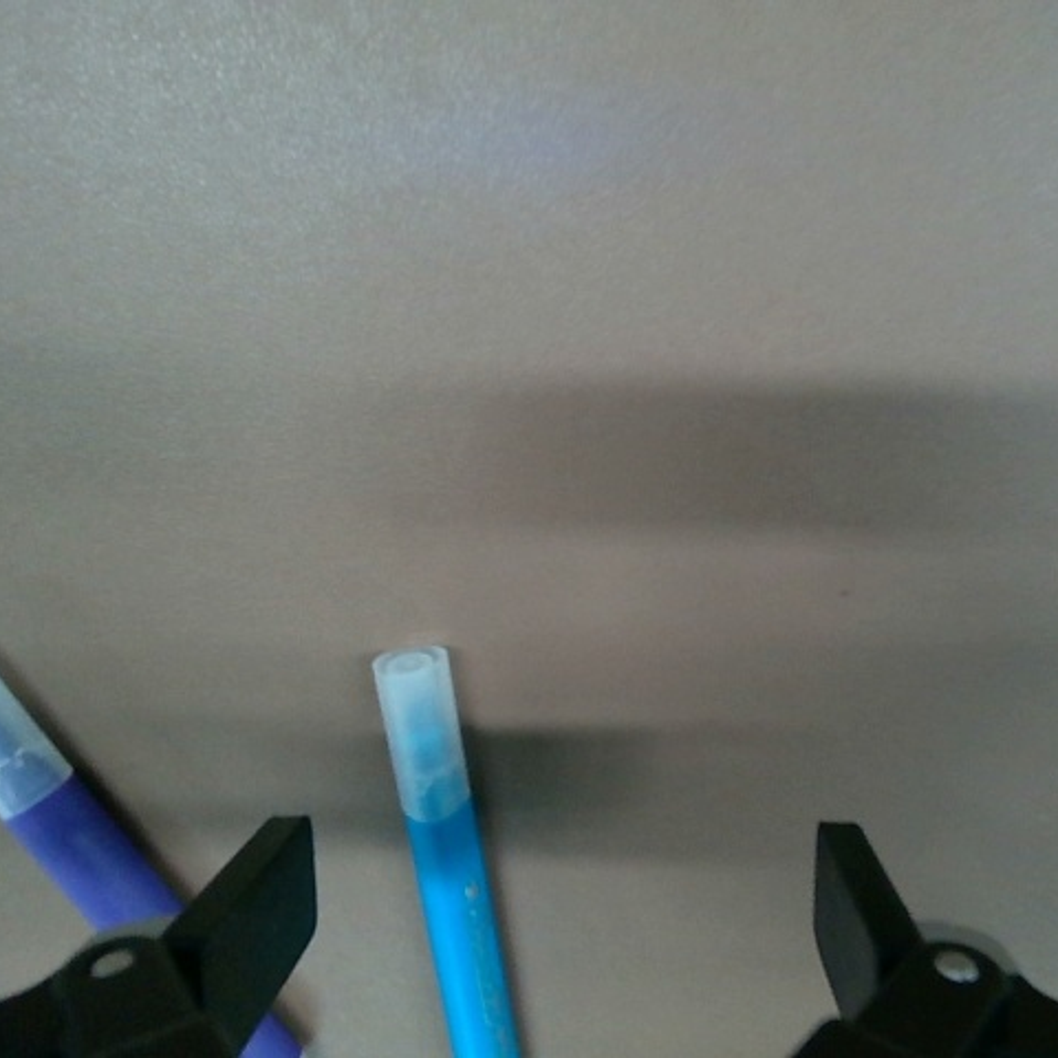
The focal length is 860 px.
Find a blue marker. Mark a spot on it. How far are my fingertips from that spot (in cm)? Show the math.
Where the fingertips would meet: at (575, 842), depth ≈ 16.4 cm
Blue marker: at (413, 677), depth ≈ 18.0 cm
Ahead = object depth − fingertip depth = 18.0 − 16.4 = 1.6 cm
Right of the fingertips ≈ -3.5 cm
Down from the fingertips ≈ -2.9 cm
Total distance = √(ahead² + right² + down²) = √(1.6² + (-3.5)² + (-2.9)²) = 4.8 cm
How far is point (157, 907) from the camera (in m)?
0.193
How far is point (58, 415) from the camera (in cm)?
16.7
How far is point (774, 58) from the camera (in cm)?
15.5
